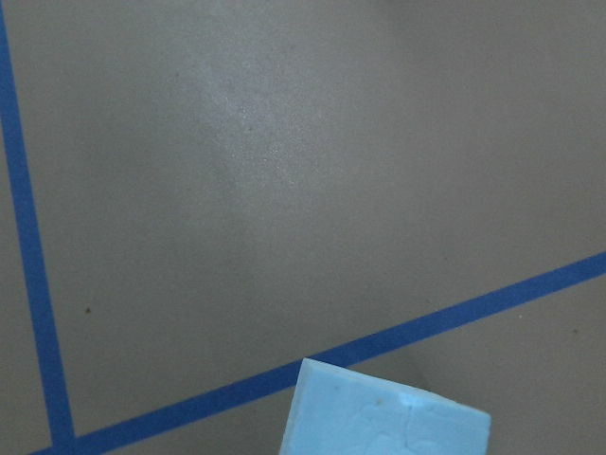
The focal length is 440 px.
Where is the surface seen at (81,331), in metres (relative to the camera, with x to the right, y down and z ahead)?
(-0.101, 0.048, 0.200)

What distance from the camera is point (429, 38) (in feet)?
0.803

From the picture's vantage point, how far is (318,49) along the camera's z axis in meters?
0.241

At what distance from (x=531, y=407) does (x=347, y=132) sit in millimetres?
157

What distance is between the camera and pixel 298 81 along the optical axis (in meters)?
0.236

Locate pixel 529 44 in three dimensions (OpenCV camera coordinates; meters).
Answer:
(0.128, -0.103, 0.246)

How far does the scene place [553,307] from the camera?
21.0 centimetres

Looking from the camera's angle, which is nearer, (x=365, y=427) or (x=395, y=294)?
(x=365, y=427)

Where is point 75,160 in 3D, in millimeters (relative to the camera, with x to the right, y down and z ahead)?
(-115, -33, 221)

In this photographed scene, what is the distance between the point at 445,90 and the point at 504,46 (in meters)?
0.046

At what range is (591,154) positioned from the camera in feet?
0.756

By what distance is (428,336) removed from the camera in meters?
0.204

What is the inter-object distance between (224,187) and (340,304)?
3.20 inches

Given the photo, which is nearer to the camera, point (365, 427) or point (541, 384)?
point (365, 427)

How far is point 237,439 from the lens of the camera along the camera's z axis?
19.1cm

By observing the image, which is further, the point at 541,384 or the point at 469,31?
the point at 469,31

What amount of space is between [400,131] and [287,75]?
2.67 inches

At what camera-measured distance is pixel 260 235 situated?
0.214 meters

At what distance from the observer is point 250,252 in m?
0.211

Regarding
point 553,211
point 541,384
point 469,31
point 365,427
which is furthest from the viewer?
point 469,31

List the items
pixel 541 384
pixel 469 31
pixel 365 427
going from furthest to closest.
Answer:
1. pixel 469 31
2. pixel 541 384
3. pixel 365 427

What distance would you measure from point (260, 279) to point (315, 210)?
4.3cm

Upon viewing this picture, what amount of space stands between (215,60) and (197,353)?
153 millimetres
